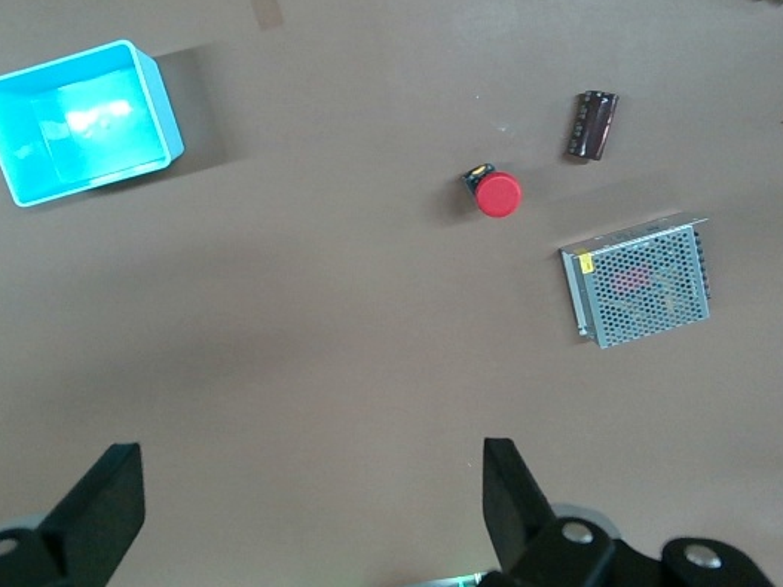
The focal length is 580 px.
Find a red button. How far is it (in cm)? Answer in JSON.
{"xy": [498, 189], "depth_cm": 48.6}
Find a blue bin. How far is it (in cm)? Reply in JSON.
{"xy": [78, 122], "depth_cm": 55.1}
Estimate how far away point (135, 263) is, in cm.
58.0
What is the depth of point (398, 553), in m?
0.648
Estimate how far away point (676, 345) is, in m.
0.595
